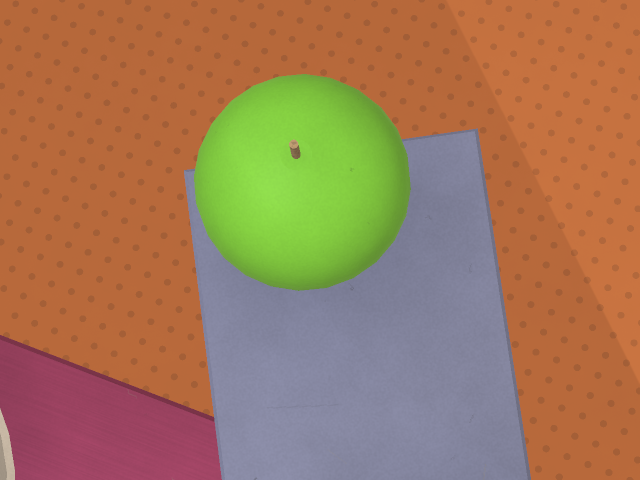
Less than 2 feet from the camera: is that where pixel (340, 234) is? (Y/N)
N
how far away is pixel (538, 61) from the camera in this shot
6.6 feet.
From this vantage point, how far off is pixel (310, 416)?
About 2.6 feet.
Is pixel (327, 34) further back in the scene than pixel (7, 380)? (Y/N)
Y
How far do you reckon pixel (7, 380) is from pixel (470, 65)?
My estimate is 3.3 feet.
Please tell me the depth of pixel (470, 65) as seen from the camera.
I'd estimate 6.6 feet.
